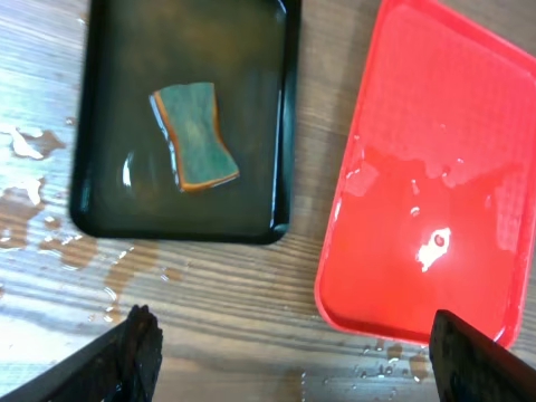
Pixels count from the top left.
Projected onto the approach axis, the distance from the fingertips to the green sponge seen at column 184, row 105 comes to 26 cm.
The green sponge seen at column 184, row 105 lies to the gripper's left.
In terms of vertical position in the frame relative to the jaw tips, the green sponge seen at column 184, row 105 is further up.
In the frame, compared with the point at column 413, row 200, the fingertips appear lower.
